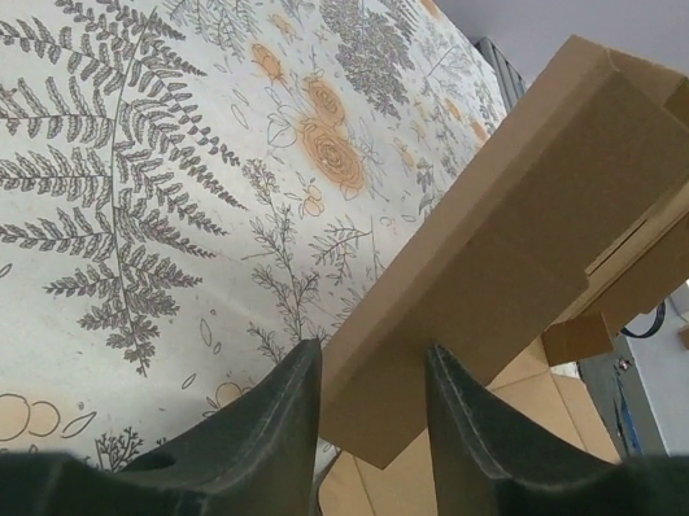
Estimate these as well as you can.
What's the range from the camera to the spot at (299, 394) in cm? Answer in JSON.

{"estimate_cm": 10.4}

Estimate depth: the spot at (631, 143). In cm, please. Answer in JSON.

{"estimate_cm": 11.9}

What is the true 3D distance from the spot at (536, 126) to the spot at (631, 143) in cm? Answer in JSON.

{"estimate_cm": 2.1}

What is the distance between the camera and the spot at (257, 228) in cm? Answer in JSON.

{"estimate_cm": 22.0}

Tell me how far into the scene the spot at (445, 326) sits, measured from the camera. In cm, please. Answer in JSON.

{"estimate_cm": 14.4}

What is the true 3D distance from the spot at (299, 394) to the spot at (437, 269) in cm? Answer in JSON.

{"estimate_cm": 5.1}

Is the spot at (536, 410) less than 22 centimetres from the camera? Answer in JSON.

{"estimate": false}

